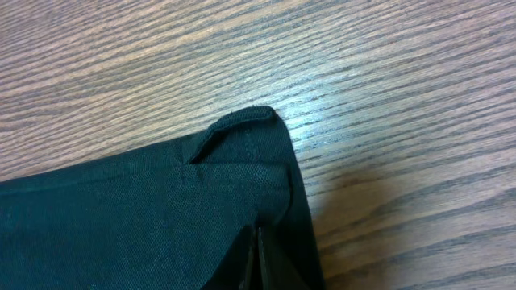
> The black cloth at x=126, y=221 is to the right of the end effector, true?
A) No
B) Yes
A) No
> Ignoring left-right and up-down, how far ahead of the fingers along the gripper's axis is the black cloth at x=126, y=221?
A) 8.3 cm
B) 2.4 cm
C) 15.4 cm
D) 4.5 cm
B) 2.4 cm
